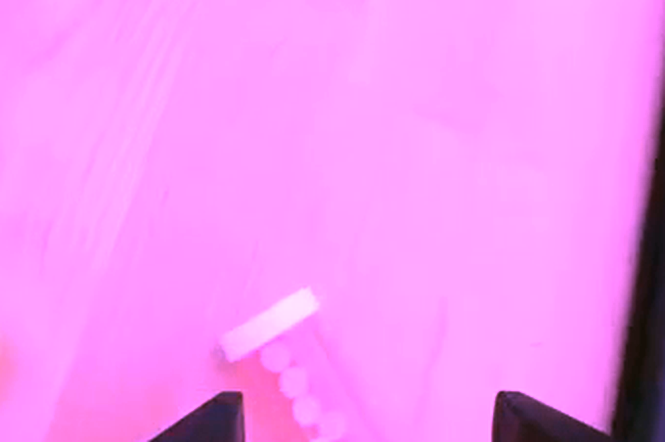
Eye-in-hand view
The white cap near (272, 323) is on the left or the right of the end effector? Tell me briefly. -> The white cap near (272, 323)? left.
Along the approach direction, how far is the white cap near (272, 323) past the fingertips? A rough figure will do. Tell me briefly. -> Roughly 5 centimeters.
